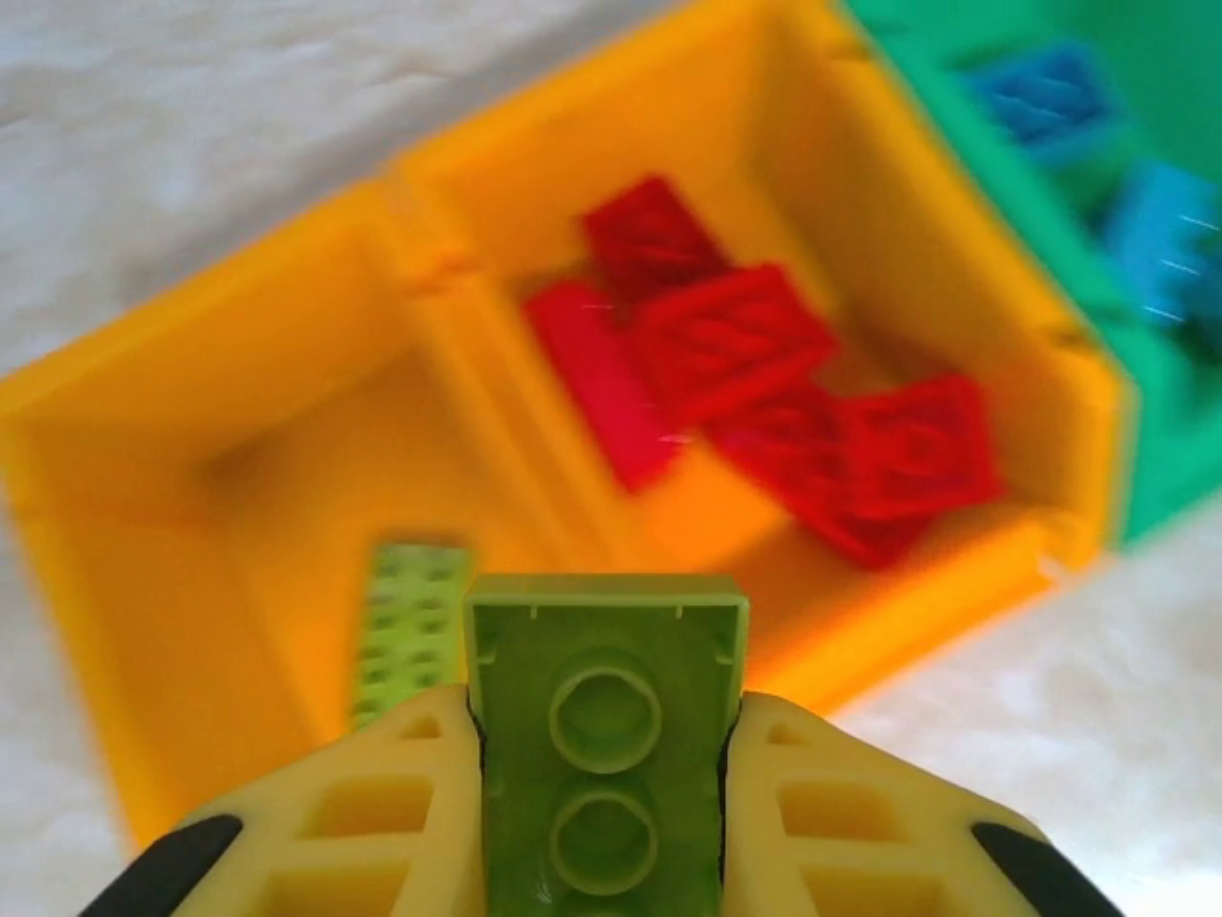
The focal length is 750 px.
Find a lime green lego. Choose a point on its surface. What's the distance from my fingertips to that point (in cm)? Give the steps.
Where the fingertips would meet: pixel (604, 739), depth ≈ 9.4 cm
Lime green lego: pixel (604, 677), depth ≈ 8.0 cm
Ahead = object depth - fingertip depth = 8.0 - 9.4 = -1.4 cm
Right of the fingertips ≈ 0.0 cm
Down from the fingertips ≈ -1.2 cm
Total distance = √(ahead² + right² + down²) = √((-1.4)² + 0.0² + (-1.2)²) = 1.8 cm
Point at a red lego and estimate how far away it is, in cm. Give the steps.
Position in the image: (728, 342)
Edge pixels: (652, 374), (804, 307)
Size in the image = √((804 - 652)² + (374 - 307)²) = 166 px
Real size ≈ 4.8 cm
Distance from the camera = focal length · real size / size in the image = 750 · 4.8 / 166 = 21.7 cm
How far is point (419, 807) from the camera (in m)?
0.070
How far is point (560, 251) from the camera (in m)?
0.254
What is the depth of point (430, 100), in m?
0.280
